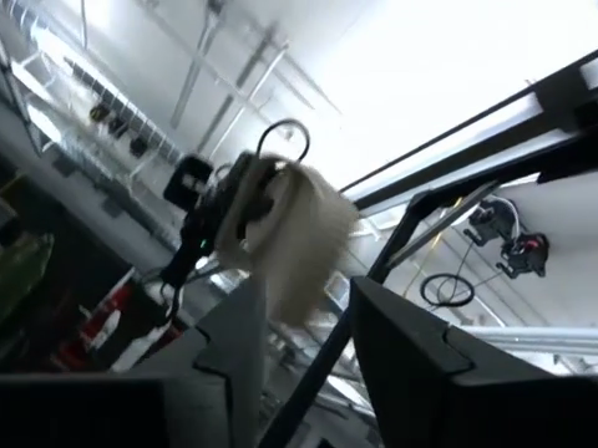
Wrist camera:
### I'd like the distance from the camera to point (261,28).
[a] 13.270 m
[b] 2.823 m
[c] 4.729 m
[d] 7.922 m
b

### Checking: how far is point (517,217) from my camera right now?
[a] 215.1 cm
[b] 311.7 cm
b

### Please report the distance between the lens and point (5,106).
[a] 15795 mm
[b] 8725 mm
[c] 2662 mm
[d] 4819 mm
d

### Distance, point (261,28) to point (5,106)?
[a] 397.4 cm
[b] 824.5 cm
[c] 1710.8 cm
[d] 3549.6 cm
a

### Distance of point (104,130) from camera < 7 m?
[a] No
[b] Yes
b

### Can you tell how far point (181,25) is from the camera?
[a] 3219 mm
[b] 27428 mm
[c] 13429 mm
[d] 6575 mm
a

